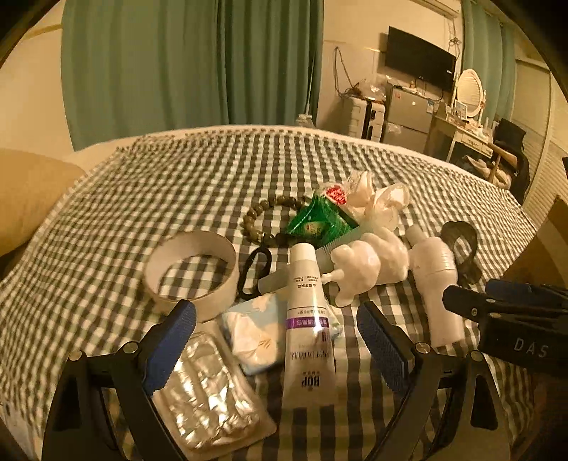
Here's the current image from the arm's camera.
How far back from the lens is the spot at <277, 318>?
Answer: Estimated at 14.2 cm.
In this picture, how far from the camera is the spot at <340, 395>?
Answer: About 11.5 cm from the camera.
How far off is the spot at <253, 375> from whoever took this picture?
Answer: Its depth is about 12.8 cm.
